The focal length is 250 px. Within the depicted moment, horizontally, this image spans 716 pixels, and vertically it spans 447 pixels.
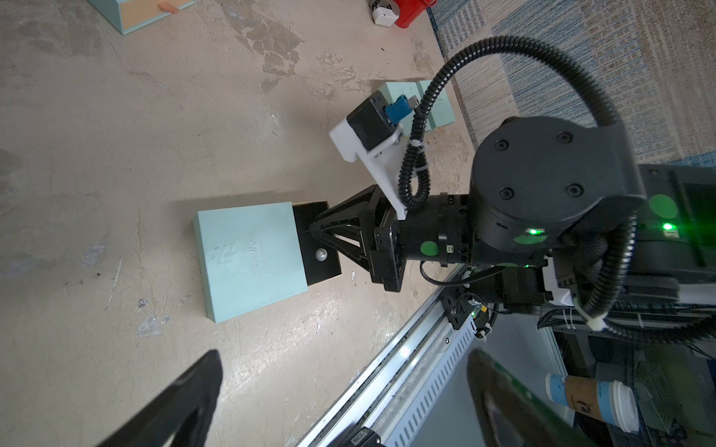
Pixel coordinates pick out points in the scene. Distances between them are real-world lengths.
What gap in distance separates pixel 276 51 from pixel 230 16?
59mm

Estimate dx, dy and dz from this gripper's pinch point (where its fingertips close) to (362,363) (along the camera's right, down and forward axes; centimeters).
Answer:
(2.0, 12.8, 22.8)

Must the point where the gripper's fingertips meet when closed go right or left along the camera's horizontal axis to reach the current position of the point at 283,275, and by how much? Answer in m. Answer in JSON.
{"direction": "left", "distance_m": 0.062}

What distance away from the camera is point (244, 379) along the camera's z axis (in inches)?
9.52

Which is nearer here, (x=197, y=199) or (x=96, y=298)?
(x=96, y=298)

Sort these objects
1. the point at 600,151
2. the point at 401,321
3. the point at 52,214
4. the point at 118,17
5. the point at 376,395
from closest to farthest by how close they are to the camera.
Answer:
the point at 600,151 < the point at 52,214 < the point at 118,17 < the point at 376,395 < the point at 401,321

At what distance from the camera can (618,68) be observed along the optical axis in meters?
0.47

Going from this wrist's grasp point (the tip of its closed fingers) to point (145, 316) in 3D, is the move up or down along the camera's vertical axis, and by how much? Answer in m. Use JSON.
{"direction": "down", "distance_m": 0.027}

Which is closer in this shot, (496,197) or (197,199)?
(496,197)

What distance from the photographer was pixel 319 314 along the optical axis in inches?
11.79

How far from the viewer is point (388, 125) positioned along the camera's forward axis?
0.622 feet

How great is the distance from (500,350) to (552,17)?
649 millimetres

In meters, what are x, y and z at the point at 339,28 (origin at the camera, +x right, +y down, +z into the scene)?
(-0.011, -0.285, 0.405)

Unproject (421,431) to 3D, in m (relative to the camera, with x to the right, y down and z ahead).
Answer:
(0.109, 0.292, 0.362)

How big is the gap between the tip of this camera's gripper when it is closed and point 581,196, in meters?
0.13

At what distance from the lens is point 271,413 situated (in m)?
0.25

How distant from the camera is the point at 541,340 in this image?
0.65 m

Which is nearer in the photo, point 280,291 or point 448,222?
point 448,222

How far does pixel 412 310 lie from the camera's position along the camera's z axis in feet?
1.30

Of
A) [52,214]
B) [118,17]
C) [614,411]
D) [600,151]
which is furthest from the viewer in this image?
[614,411]

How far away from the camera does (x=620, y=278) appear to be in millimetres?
138

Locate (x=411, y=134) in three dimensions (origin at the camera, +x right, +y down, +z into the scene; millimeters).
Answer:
(50, -59, 192)

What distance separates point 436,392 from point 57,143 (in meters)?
0.52

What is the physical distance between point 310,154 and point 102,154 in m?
0.20

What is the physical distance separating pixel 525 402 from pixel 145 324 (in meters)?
0.26

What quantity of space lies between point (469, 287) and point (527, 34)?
1.716ft

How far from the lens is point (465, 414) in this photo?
42.4 cm
